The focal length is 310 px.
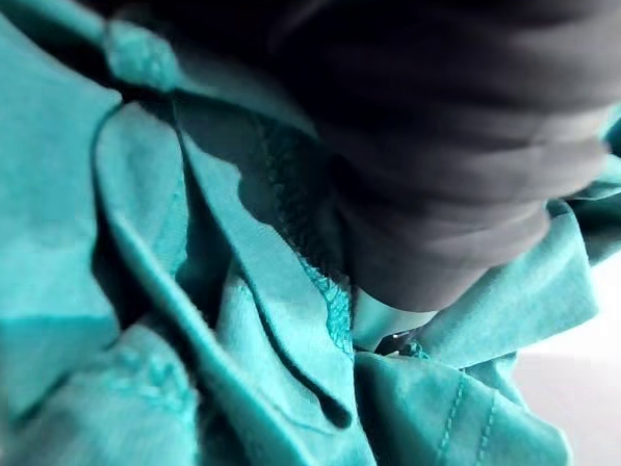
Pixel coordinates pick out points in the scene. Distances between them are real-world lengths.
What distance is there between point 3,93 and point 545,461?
12.9cm

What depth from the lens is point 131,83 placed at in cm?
6.2

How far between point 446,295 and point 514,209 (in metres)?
0.026

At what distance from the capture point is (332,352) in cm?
7.2

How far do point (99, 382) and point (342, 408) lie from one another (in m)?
0.048

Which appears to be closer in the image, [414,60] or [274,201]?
[414,60]

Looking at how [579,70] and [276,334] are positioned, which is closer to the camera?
[579,70]

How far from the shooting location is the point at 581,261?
0.094 meters

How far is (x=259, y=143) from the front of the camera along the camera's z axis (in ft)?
0.224

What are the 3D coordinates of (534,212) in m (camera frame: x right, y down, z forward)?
(0.048, -0.004, 0.067)

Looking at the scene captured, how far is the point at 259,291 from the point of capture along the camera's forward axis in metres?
0.064

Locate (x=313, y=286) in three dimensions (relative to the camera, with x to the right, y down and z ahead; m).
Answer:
(0.001, 0.013, 0.073)

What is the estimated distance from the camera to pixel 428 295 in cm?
7.7

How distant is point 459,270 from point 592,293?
0.061m

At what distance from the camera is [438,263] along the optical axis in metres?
0.069

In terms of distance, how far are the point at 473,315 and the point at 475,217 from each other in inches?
1.78

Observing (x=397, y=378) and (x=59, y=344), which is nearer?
(x=59, y=344)

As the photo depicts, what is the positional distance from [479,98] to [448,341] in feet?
0.244

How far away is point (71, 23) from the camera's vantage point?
0.055 meters

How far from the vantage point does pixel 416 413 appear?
7.3cm

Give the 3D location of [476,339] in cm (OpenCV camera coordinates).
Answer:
(5.2, 3.3, 9.5)
